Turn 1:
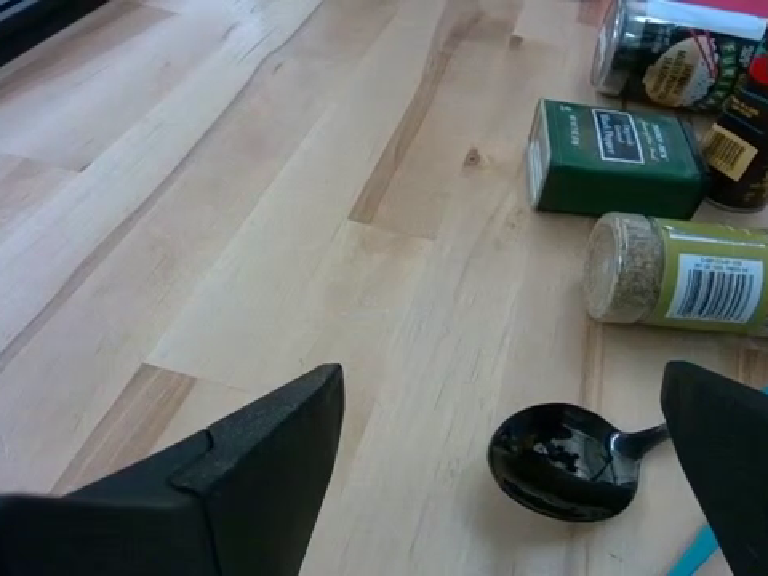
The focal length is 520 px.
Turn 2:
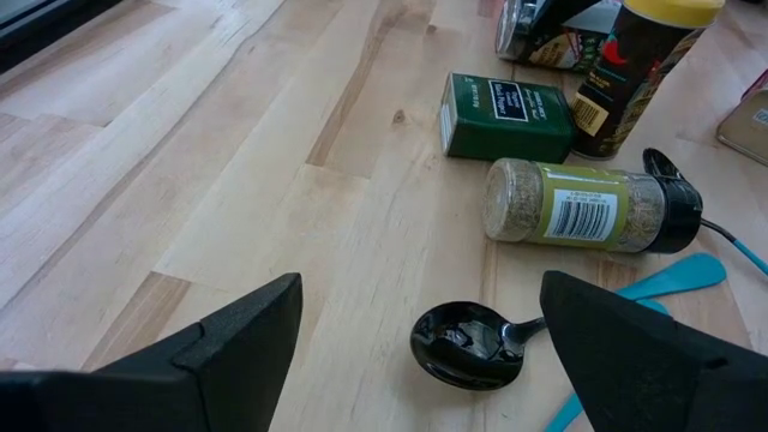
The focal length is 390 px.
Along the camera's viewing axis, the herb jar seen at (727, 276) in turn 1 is 19.5 centimetres out.
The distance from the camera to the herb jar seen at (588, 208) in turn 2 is 19.4 centimetres.
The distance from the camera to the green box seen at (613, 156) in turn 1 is 24.7 centimetres.
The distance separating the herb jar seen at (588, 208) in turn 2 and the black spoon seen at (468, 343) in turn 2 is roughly 9.5 centimetres.
